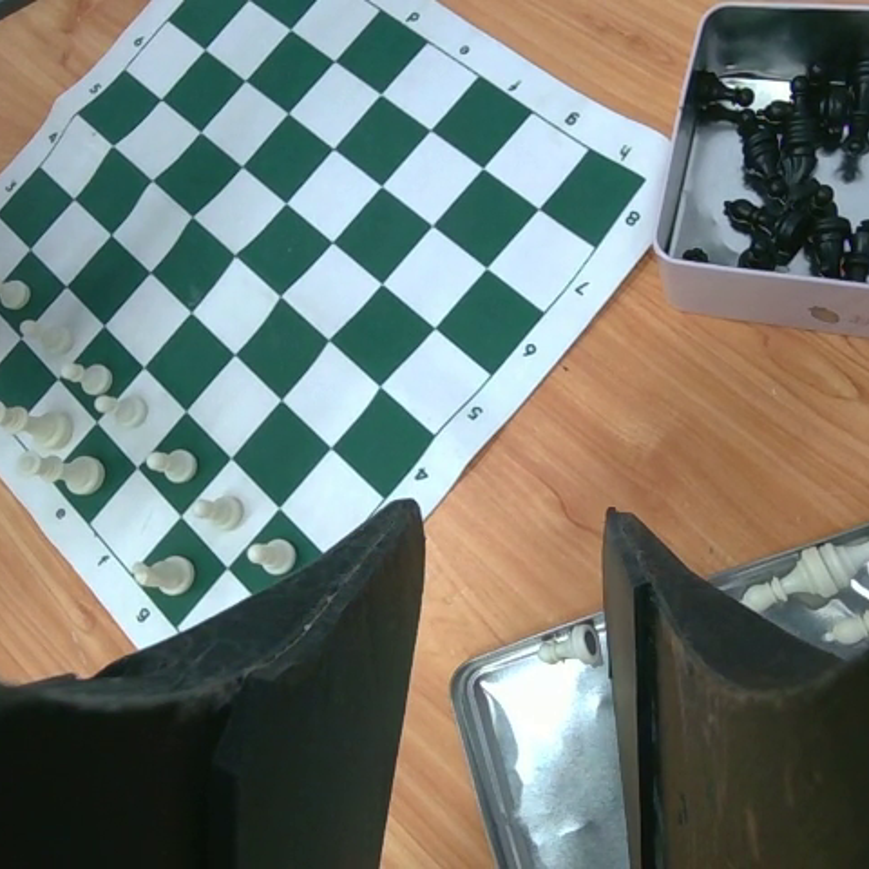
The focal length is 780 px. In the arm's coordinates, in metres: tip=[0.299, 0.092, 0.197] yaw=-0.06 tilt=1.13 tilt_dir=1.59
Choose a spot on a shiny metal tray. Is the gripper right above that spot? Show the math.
Shiny metal tray: at (529, 705)
Where the gripper would land: (609, 576)
Error right in the image ≈ -0.034 m
Error up in the image ≈ -0.051 m
Image right, in the arm's axes = (cos(yaw), sin(yaw)) = (cos(-0.06), sin(-0.06)) = (0.998, -0.060)
Image up, in the arm's axes = (-sin(yaw), cos(yaw)) = (0.060, 0.998)
Move = error right × image right + error up × image up = -0.034 × (0.998, -0.060) + (-0.051) × (0.060, 0.998) = (-0.037, -0.049) m
Target = tip + move = (0.299, 0.092) + (-0.037, -0.049) = (0.262, 0.043) m
Distance to move = √((-0.037)² + (-0.049)²) = 0.061 m
Lined up (within 0.02 m)? 0.061 ≥ 0.02, so no
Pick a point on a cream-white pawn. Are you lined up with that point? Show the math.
Cream-white pawn: at (82, 471)
Where the gripper would land: (609, 576)
Error right in the image ≈ -0.260 m
Error up in the image ≈ 0.055 m
Image right, in the arm's axes = (cos(yaw), sin(yaw)) = (cos(-0.06), sin(-0.06)) = (0.998, -0.060)
Image up, in the arm's axes = (-sin(yaw), cos(yaw)) = (0.060, 0.998)
Move = error right × image right + error up × image up = -0.260 × (0.998, -0.060) + 0.055 × (0.060, 0.998) = (-0.256, 0.070) m
Target = tip + move = (0.299, 0.092) + (-0.256, 0.070) = (0.043, 0.162) m
Distance to move = √((-0.256)² + 0.070²) = 0.265 m
Lined up (within 0.02 m)? 0.265 ≥ 0.02, so no
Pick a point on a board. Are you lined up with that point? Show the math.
Board: at (315, 212)
Where the gripper would land: (609, 576)
Error right in the image ≈ -0.143 m
Error up in the image ≈ 0.183 m
Image right, in the arm's axes = (cos(yaw), sin(yaw)) = (cos(-0.06), sin(-0.06)) = (0.998, -0.060)
Image up, in the arm's axes = (-sin(yaw), cos(yaw)) = (0.060, 0.998)
Move = error right × image right + error up × image up = -0.143 × (0.998, -0.060) + 0.183 × (0.060, 0.998) = (-0.132, 0.191) m
Target = tip + move = (0.299, 0.092) + (-0.132, 0.191) = (0.167, 0.283) m
Distance to move = √((-0.132)² + 0.191²) = 0.232 m
Lined up (within 0.02 m)? 0.232 ≥ 0.02, so no
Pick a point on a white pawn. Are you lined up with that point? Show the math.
White pawn: at (167, 574)
Where the gripper would land: (609, 576)
Error right in the image ≈ -0.205 m
Error up in the image ≈ 0.004 m
Image right, in the arm's axes = (cos(yaw), sin(yaw)) = (cos(-0.06), sin(-0.06)) = (0.998, -0.060)
Image up, in the arm's axes = (-sin(yaw), cos(yaw)) = (0.060, 0.998)
Move = error right × image right + error up × image up = -0.205 × (0.998, -0.060) + 0.004 × (0.060, 0.998) = (-0.204, 0.016) m
Target = tip + move = (0.299, 0.092) + (-0.204, 0.016) = (0.095, 0.108) m
Distance to move = √((-0.204)² + 0.016²) = 0.205 m
Lined up (within 0.02 m)? 0.205 ≥ 0.02, so no
